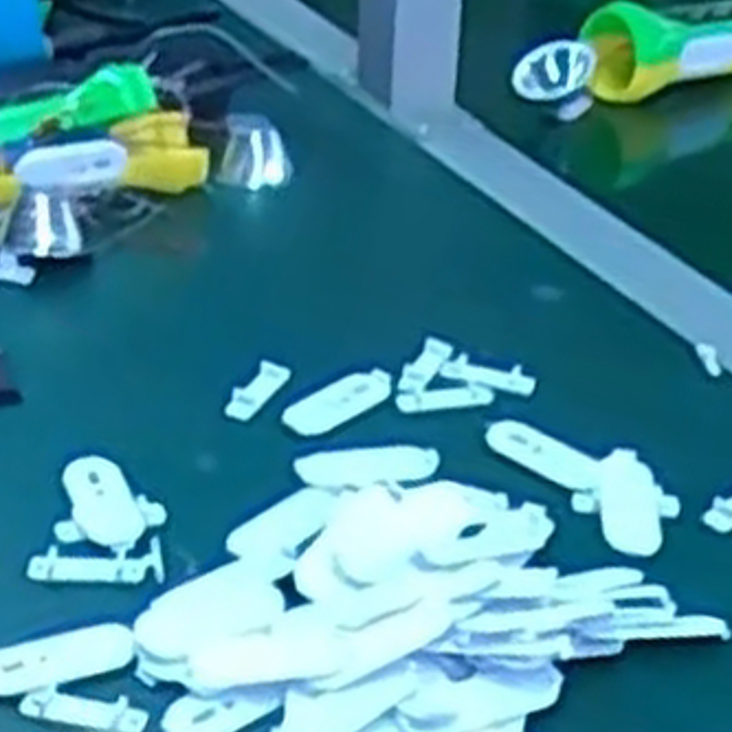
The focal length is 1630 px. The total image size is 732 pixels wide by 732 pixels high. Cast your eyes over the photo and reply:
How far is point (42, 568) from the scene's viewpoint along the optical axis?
536 millimetres

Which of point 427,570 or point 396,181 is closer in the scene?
point 427,570

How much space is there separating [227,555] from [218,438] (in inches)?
2.88

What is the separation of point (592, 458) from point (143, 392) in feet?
0.57

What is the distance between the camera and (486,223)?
31.03 inches

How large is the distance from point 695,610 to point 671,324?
0.653ft

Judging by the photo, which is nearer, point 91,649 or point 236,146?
point 91,649

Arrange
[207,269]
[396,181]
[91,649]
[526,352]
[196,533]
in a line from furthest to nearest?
[396,181] > [207,269] > [526,352] > [196,533] > [91,649]

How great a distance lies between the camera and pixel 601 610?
507 mm

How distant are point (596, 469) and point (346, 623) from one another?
132 mm

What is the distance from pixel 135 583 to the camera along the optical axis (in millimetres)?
531

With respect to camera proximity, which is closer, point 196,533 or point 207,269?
point 196,533

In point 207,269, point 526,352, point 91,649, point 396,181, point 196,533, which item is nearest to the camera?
point 91,649

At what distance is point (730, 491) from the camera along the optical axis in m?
0.58

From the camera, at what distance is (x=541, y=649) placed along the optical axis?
0.48 m

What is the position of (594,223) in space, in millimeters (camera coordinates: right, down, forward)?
(110, -69, 788)

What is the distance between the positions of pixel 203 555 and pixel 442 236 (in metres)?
0.29

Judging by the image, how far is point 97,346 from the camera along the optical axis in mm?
675

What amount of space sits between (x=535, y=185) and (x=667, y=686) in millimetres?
377

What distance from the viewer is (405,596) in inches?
19.87

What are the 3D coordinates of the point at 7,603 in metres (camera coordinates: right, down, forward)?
(-0.115, 0.076, 0.526)

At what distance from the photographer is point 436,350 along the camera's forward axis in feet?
2.15

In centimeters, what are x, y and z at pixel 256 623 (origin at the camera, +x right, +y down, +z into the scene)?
(-3.4, 8.0, 51.1)
